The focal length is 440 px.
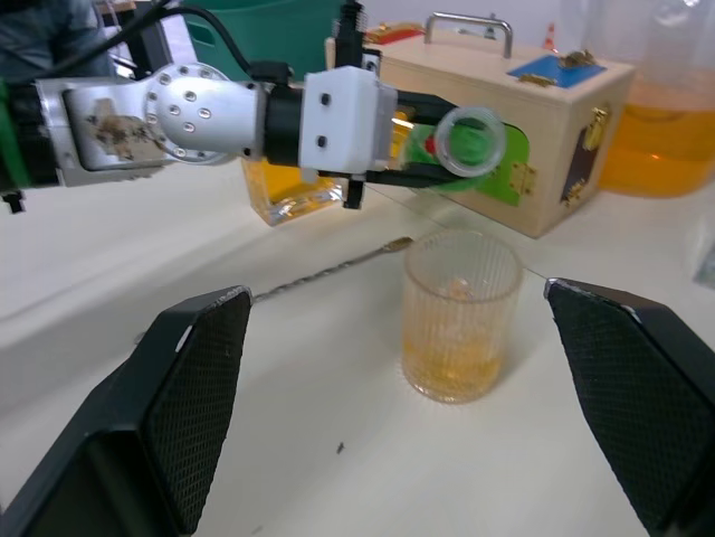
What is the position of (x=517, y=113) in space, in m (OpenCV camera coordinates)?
(0.139, -0.128, 0.370)

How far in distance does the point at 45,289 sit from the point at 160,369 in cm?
41.4

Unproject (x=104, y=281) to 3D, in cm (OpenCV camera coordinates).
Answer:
(-22.6, 1.4, 40.0)

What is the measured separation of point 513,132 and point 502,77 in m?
0.051

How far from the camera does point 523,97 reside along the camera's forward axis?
0.362 m

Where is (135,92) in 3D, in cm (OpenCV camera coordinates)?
(-12.2, -9.7, 24.5)

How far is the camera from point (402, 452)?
0.268 m

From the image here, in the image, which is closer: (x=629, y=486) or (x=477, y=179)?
(x=629, y=486)

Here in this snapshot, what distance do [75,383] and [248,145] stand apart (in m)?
0.214

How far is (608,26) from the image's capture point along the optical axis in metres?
0.408

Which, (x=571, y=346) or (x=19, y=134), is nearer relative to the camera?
(x=571, y=346)

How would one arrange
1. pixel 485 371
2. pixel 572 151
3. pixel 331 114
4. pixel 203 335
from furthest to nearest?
pixel 572 151
pixel 485 371
pixel 331 114
pixel 203 335

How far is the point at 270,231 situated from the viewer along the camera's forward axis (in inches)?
17.85

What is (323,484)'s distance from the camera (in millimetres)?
254

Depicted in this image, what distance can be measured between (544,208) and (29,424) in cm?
43.0

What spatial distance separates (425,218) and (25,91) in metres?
0.339

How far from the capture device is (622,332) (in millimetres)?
73

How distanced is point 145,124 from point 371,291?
0.692ft

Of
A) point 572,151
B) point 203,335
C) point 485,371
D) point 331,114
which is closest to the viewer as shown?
point 203,335

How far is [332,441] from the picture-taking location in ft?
0.903

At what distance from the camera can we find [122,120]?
9.73 inches

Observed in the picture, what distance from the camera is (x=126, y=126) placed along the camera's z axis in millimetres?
249

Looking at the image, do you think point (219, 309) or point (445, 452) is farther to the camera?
point (445, 452)
